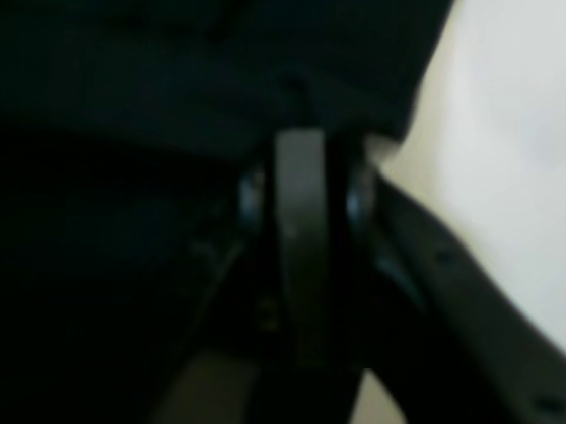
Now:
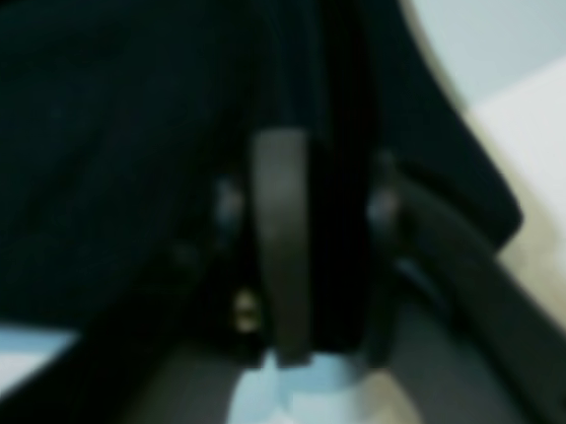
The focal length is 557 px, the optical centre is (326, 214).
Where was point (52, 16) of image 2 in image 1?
out of view
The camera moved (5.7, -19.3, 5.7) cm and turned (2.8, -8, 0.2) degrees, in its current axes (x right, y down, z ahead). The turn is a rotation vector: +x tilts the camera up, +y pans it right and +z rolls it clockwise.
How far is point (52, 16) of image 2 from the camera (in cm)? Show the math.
In image 1: out of view, so can't triangulate
Depth by eye ≈ 13.3 cm
